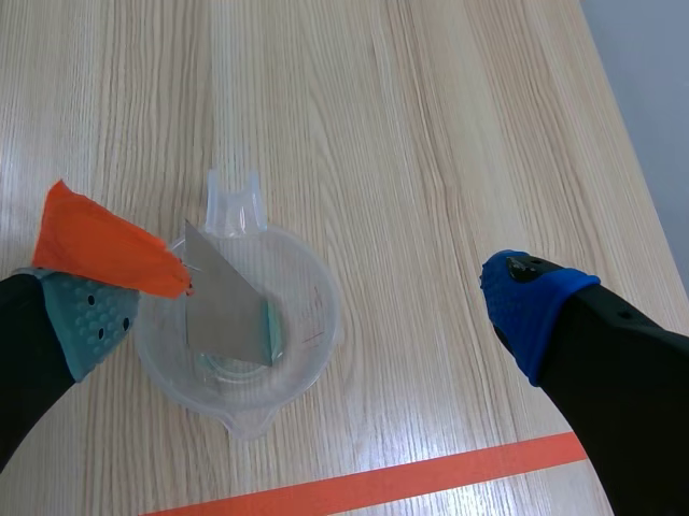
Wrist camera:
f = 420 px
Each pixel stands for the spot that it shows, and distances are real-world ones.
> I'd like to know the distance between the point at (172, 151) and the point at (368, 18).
0.224 meters
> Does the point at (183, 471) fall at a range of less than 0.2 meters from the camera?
no
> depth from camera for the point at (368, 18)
0.391 meters
